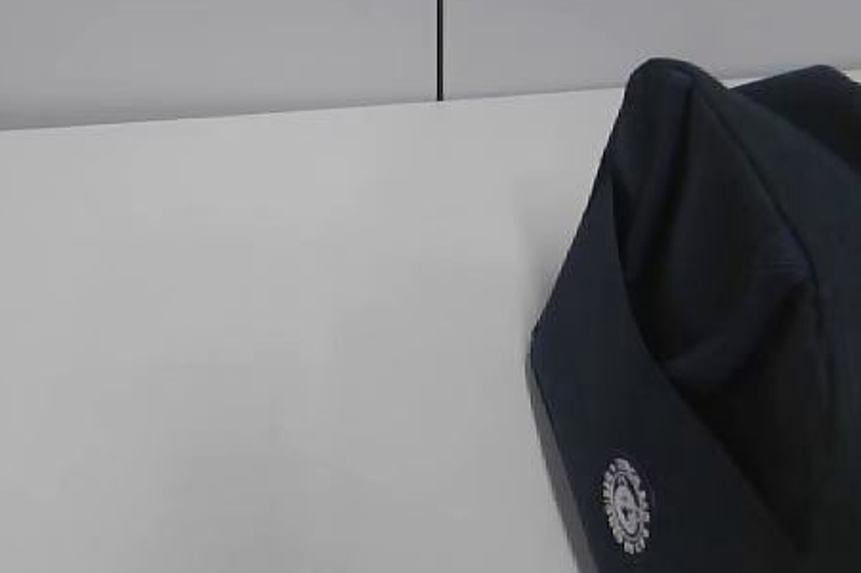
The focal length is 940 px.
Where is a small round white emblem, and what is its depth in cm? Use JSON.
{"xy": [629, 507], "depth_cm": 35.8}
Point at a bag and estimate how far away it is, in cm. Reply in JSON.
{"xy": [760, 388], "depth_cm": 31.2}
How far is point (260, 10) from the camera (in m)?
0.67
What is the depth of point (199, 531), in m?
0.42
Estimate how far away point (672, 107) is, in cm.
39.1
